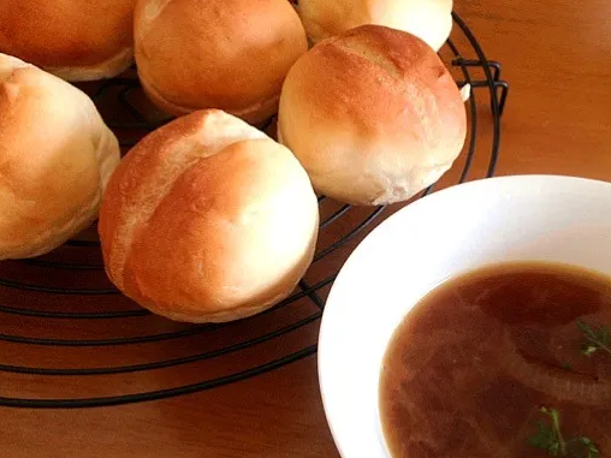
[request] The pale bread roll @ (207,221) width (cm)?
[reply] About 7.1 cm.
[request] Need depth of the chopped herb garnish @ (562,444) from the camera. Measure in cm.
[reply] Somewhere near 34.1 cm.
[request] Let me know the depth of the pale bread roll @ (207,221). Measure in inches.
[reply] 14.2 in.
